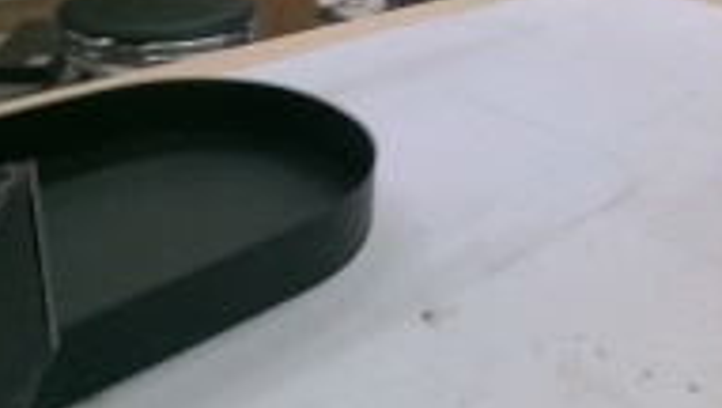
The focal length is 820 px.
In this image, the depth of the spot at pixel [92, 304] is roughly 30 centimetres.
From where the picture was taken, the spot at pixel [572, 13] is about 64 centimetres away.
The spot at pixel [413, 262] appears at a camera distance of 33 centimetres.
The depth at the spot at pixel [591, 334] is 29 centimetres.
The distance between the lens and the spot at pixel [599, 107] is 47 centimetres.
